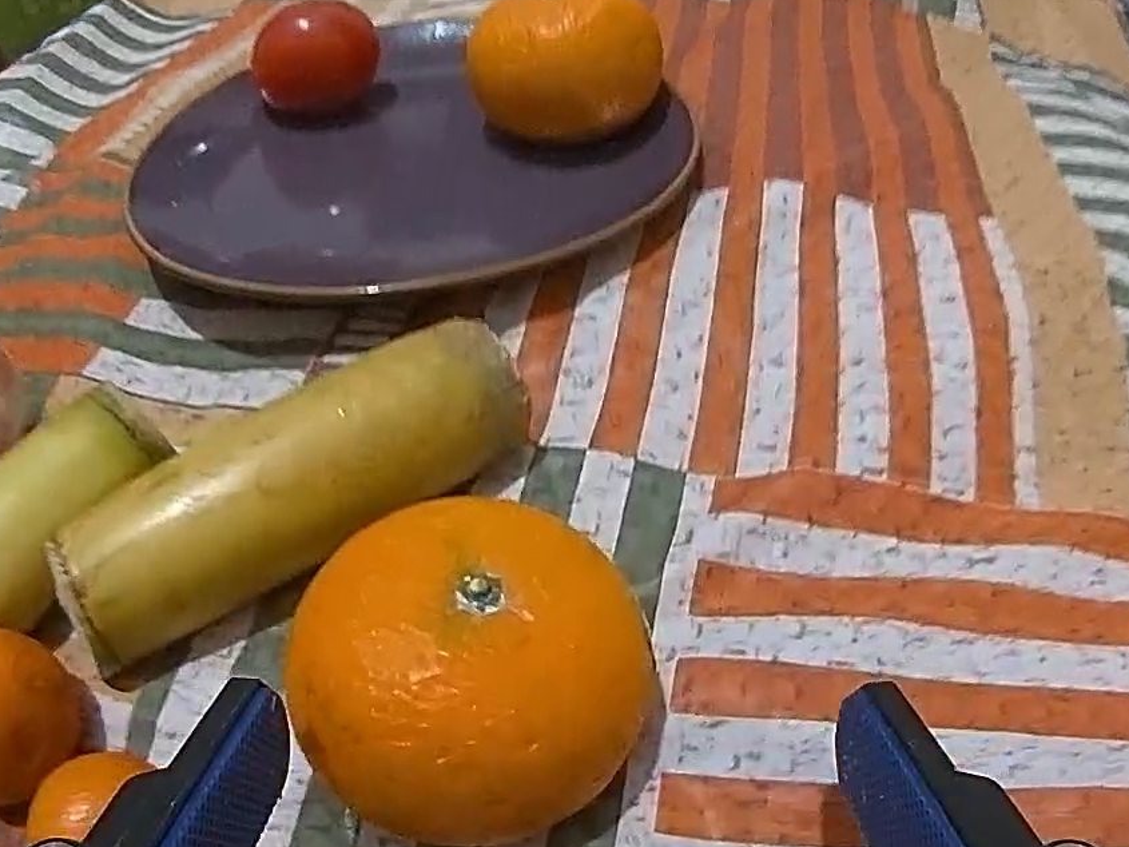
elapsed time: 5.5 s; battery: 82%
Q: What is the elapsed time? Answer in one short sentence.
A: The elapsed time is 5.5 s.
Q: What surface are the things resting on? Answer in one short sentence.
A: They are on a cloth with striped patterns in orange, white, green and tan.
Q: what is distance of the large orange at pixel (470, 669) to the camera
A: 123 millimetres
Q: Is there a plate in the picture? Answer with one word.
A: Yes
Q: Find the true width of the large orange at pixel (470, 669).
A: 62 millimetres
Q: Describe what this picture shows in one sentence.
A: A gripper's two blue-and-black fingers are near a large orange fruit on a patterned cloth, with green stalk-like pieces, smaller orange fruits, and a purple plate holding a red tomato-like item and another orange fruit.
